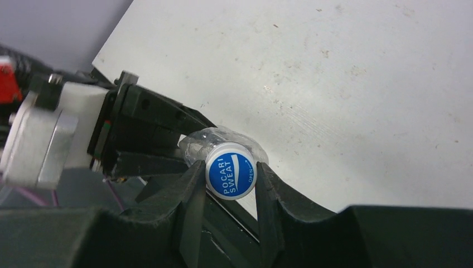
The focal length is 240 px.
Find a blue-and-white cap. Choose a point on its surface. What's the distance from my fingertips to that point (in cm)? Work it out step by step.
Where the fingertips would meet: at (229, 163), depth: about 14.9 cm
Blue-and-white cap: at (230, 168), depth: about 12.8 cm
Forward = object depth - fingertip depth = 12.8 - 14.9 = -2.1 cm
Right of the fingertips: about 0.1 cm
Down from the fingertips: about 0.0 cm
Straight-line distance = sqrt(forward^2 + right^2 + down^2) = sqrt((-2.1)^2 + 0.1^2 + 0.0^2) = 2.1 cm
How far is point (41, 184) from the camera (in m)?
0.123
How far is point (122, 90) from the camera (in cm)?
17.4
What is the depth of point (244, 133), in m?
0.520
